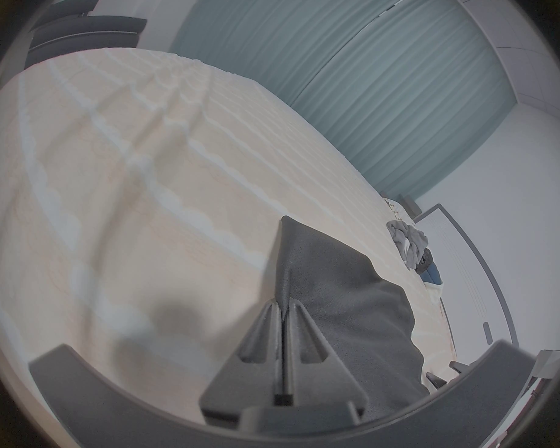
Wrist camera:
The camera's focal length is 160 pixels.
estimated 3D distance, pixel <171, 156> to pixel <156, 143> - 20 mm.
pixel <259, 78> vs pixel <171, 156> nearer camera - Pixel <171, 156>.
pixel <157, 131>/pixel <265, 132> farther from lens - Pixel <265, 132>.
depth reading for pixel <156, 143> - 111 mm.
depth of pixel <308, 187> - 269 mm.
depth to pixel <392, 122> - 1119 mm.
